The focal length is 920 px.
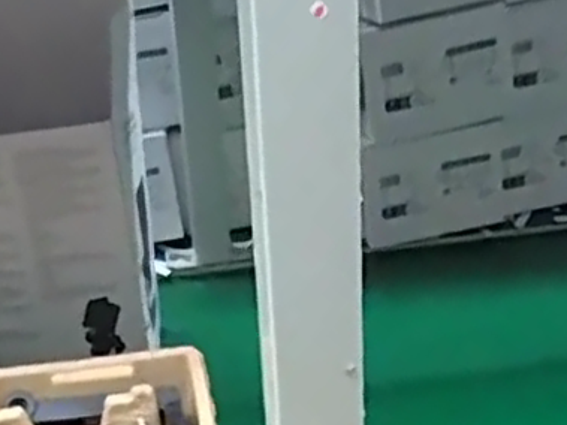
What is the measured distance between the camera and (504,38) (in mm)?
946

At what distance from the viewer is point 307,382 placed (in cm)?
38.6

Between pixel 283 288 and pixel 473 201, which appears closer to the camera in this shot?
pixel 283 288

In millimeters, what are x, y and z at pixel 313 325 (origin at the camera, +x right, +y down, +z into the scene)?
(12, 47, 378)

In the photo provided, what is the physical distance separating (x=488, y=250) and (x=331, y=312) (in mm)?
668

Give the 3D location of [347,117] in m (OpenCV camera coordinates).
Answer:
(0.024, -0.036, 0.349)

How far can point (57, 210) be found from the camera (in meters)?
0.68

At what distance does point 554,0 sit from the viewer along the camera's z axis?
952mm

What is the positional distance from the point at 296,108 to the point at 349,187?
3.9cm

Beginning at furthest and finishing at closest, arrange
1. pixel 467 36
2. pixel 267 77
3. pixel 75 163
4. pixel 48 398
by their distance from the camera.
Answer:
pixel 467 36 > pixel 75 163 > pixel 48 398 > pixel 267 77

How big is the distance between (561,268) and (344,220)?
0.71m

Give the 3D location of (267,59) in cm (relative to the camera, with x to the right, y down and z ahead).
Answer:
(-0.6, -5.5, 33.6)

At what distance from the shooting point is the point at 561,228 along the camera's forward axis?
1.00 m

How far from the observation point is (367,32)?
89.1 centimetres

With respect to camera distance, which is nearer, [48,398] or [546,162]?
[48,398]

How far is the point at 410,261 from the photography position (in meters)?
1.01

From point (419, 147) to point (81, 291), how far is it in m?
0.39

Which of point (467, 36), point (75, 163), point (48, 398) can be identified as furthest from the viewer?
point (467, 36)

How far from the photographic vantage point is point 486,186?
0.98 meters

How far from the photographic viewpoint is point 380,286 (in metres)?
1.01

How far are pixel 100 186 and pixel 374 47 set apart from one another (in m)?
0.34

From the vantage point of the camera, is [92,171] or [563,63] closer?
[92,171]

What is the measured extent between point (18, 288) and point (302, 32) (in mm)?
446
